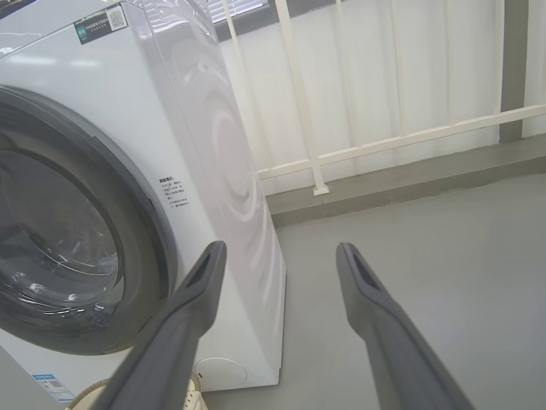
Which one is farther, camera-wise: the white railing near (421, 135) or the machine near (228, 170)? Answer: white railing
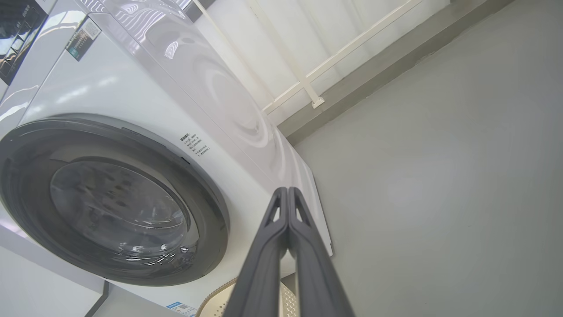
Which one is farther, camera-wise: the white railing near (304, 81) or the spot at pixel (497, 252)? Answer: white railing near (304, 81)
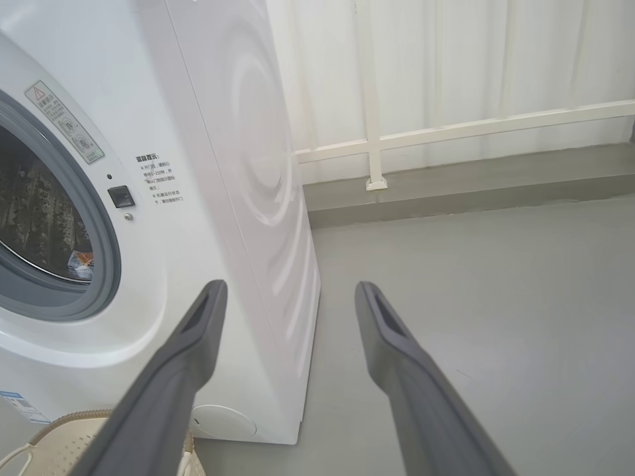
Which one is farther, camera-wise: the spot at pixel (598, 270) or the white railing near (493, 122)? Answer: white railing near (493, 122)
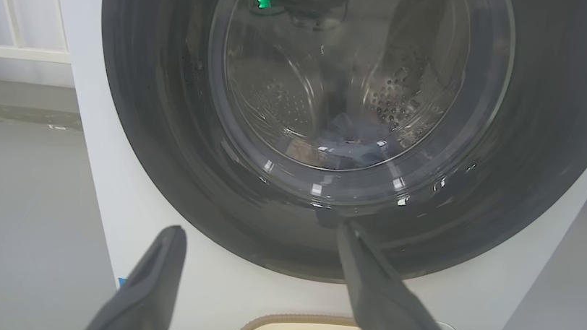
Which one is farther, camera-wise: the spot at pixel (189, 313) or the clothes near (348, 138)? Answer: spot at pixel (189, 313)
